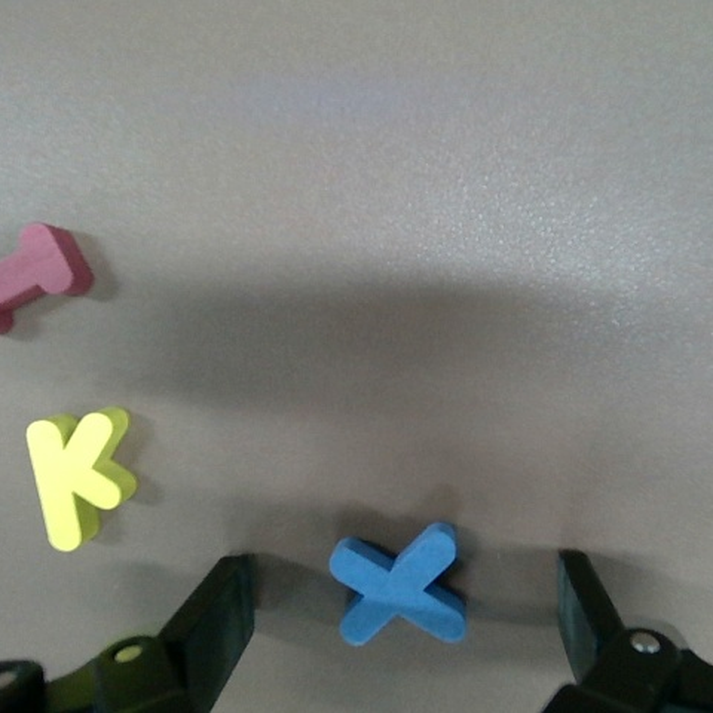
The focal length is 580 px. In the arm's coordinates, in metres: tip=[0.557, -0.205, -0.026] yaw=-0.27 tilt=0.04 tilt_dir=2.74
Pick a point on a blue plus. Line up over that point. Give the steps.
Blue plus: at (395, 587)
Spot straight below the gripper: (404, 568)
Gap right in the image ≈ 0.001 m
Gap up in the image ≈ 0.008 m, after correcting for the viewing angle (in raw pixels, the point is below the landing spot)
Image right, in the arm's axes = (cos(yaw), sin(yaw)) = (cos(-0.27), sin(-0.27)) = (0.964, -0.267)
Image up, in the arm's axes = (-sin(yaw), cos(yaw)) = (0.267, 0.964)
Move = gap right × image right + gap up × image up = 0.001 × (0.964, -0.267) + 0.008 × (0.267, 0.964) = (0.003, 0.007) m
Goal = tip + move = (0.557, -0.205) + (0.003, 0.007) = (0.560, -0.198) m
Distance to move = √(0.003² + 0.007²) = 0.008 m
Already lined up (within 0.02 m)? 0.008 < 0.02, so yes
